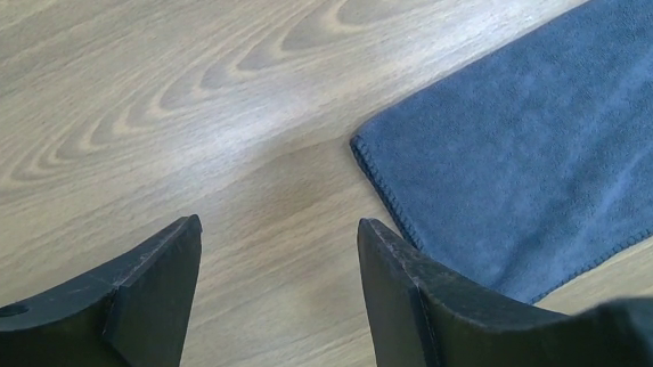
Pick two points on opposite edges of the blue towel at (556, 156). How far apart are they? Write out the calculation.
Physical size ≈ 13.9 cm
Endpoints: (499, 50), (609, 256)
Size in pixels = √((609 - 499)² + (256 - 50)²) = 234 px
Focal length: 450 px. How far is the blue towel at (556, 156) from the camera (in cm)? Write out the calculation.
Distance = focal length · physical size / size in pixels = 450 · 13.9 / 234 = 26.7 cm
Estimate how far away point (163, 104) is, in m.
0.26
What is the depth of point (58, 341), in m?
0.06
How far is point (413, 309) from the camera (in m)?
0.08
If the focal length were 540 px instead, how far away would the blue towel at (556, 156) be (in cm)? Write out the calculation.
Distance = focal length · physical size / size in pixels = 540 · 13.9 / 234 = 32.1 cm
